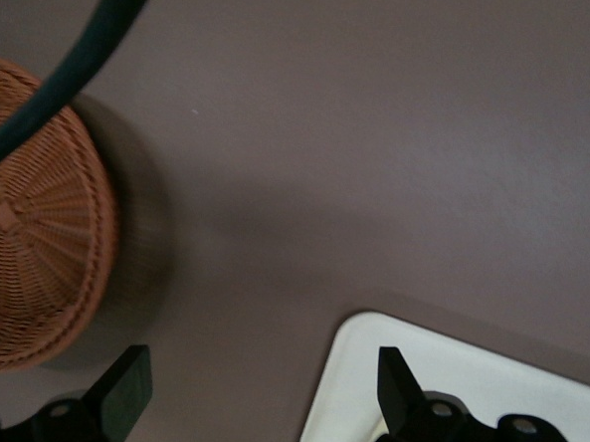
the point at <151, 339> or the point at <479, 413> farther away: the point at <151, 339>
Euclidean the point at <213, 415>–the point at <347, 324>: 6.8 inches
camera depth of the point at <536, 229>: 12.5 inches
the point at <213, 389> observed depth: 15.2 inches
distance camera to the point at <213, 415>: 15.3 inches
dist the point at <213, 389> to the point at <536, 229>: 13.1 inches
